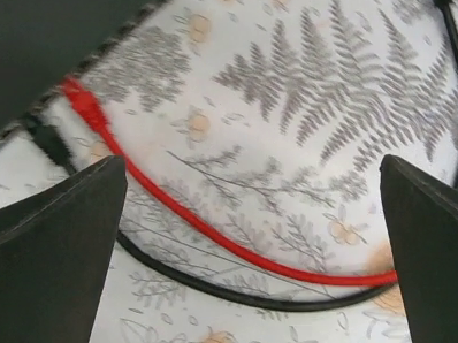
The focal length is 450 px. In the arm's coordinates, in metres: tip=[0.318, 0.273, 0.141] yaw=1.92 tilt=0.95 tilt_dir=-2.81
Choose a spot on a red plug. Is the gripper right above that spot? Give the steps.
Red plug: at (84, 101)
Going straight down, the gripper lands at: (250, 157)
Gap right in the image ≈ -0.093 m
Gap up in the image ≈ 0.031 m
Image right, in the arm's axes = (cos(yaw), sin(yaw)) = (cos(1.92), sin(1.92)) = (-0.342, 0.940)
Image up, in the arm's axes = (-sin(yaw), cos(yaw)) = (-0.940, -0.342)
Move = gap right · image right + gap up · image up = -0.093 · (-0.342, 0.940) + 0.031 · (-0.940, -0.342) = (0.003, -0.098) m
Goal = tip + move = (0.318, 0.273) + (0.003, -0.098) = (0.321, 0.175) m
Distance to move = √(0.003² + (-0.098)²) = 0.098 m
Lined up (within 0.02 m)? 0.098 ≥ 0.02, so no
